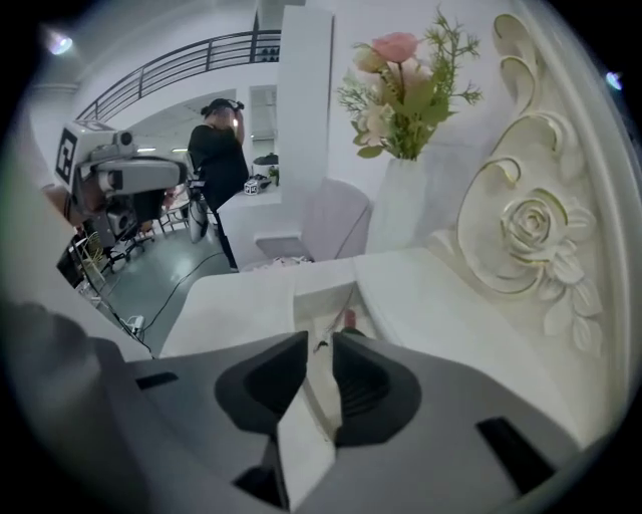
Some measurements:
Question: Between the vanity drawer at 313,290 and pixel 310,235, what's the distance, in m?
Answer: Straight line: 0.608 m.

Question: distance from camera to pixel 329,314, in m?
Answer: 0.195 m from the camera.

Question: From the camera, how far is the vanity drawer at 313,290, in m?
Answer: It's roughly 0.169 m from the lens.

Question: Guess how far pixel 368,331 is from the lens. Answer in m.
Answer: I'd say 0.180 m.

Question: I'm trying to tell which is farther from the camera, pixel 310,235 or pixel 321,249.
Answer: That would be pixel 310,235.

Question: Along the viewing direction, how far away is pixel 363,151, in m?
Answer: About 0.183 m.

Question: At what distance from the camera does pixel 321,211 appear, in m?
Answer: That's 0.656 m.

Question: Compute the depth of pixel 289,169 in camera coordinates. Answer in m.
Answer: That's 0.701 m.

